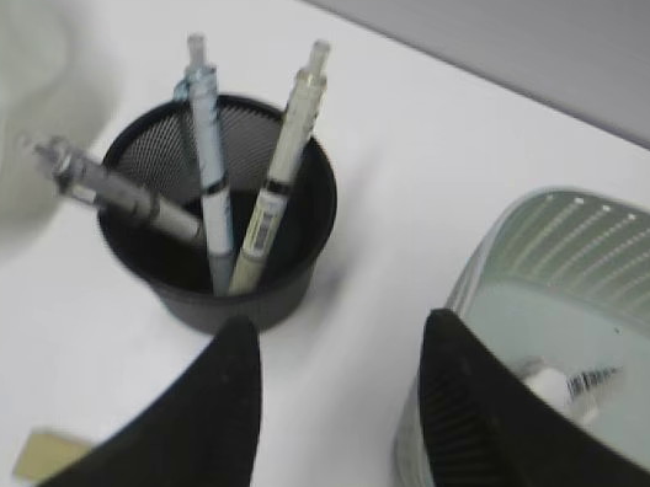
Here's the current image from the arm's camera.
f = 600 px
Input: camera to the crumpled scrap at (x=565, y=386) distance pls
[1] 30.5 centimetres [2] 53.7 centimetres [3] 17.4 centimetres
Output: 1
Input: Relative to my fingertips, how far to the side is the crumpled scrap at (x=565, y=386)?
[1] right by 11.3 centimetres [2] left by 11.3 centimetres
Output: 1
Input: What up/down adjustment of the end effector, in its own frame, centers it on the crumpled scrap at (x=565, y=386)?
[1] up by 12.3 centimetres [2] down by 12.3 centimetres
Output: 2
